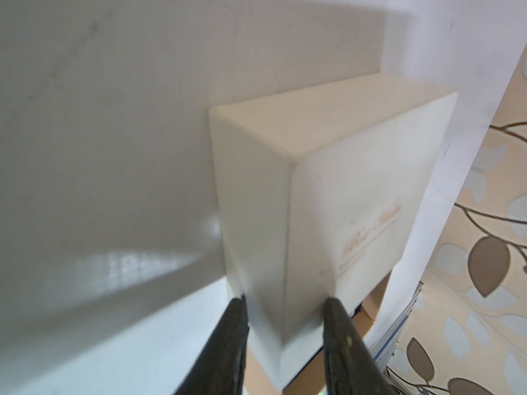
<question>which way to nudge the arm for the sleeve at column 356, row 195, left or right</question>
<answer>Right</answer>
